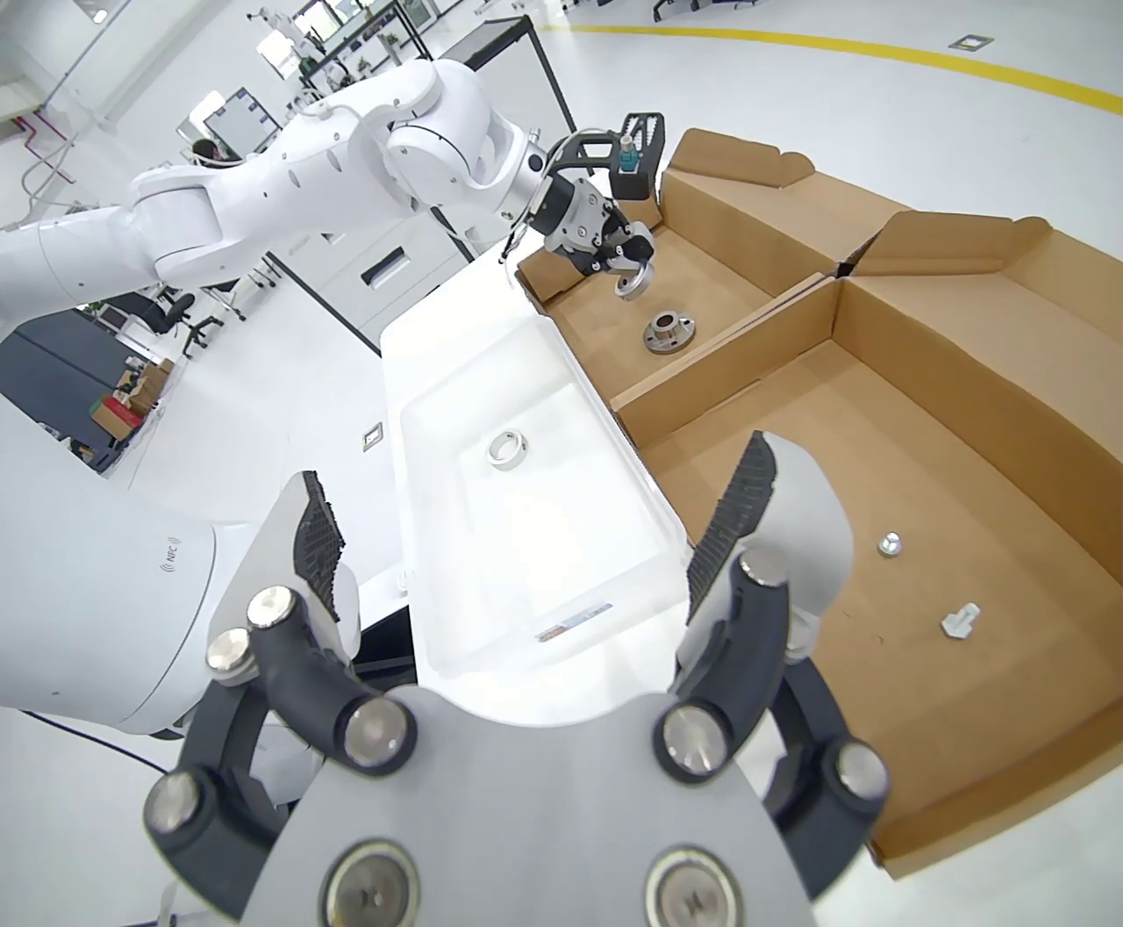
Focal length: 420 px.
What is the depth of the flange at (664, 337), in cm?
46.0
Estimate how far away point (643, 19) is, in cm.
312.6
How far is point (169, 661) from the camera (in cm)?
36.9
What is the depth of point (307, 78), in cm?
277.5
